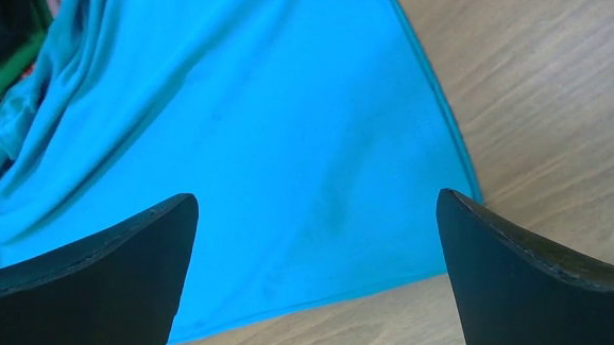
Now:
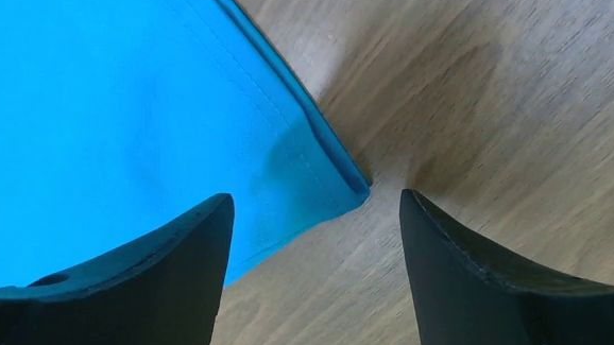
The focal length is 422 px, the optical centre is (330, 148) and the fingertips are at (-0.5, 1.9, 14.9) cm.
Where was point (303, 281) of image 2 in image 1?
[425, 324]
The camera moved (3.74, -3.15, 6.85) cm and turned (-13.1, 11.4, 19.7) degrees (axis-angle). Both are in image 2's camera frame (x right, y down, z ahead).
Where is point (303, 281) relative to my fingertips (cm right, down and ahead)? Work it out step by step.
In image 1: (425, 324)
Lens distortion: small
Without the rotation = (425, 324) rotated by (13.1, -11.4, -19.7) degrees = (371, 192)
Disparity in y = 192 − 281 = -89 px
Pixels from centre = 192 − 148 = 44 px
Depth = (focal length × move down − pixels from centre × move ahead) ÷ disparity = (422 × (-3.15) − 44 × 6.85) ÷ (-89) = (-1329.3 − 301.4) ÷ (-89) = -1630.7 ÷ (-89) = 18.3 cm
Right of the camera = (x − centre x) × depth ÷ focal length = (303 − 330) × 18.3 ÷ 422 = -1.2 cm
Down from the camera = (y − centre y) × depth ÷ focal length = (281 − 148) × 18.3 ÷ 422 = 5.8 cm
Offset = (right, down, depth) − fingertips = (-1.2, 5.8, 18.3) − (-0.5, 1.9, 14.9) = (-0.7, 3.9, 3.4) cm
Between the fingers? no
